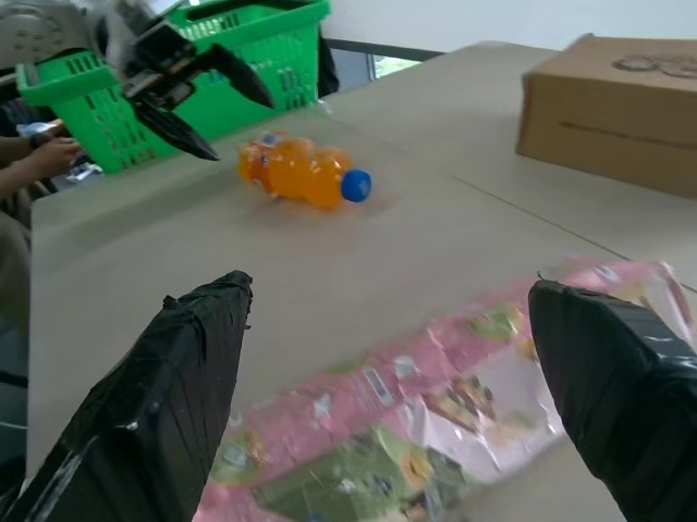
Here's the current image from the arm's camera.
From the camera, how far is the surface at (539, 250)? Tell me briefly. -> Around 0.321 meters.
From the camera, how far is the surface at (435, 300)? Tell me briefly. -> Around 0.297 meters.
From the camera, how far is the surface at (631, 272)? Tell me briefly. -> Around 0.222 meters.
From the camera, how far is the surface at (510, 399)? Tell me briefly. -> Around 0.184 meters.
